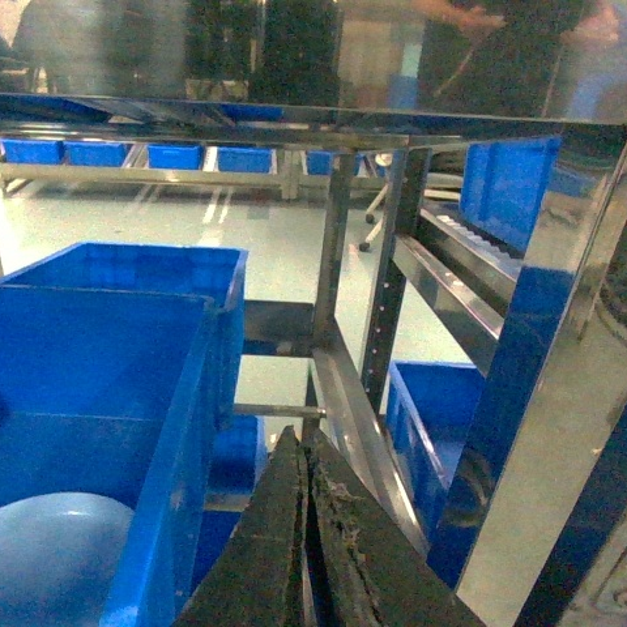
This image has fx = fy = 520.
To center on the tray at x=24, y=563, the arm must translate left.
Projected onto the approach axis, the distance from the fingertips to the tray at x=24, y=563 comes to 8 inches.
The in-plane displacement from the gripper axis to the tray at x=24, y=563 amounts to 8 inches to the left and 12 inches down.
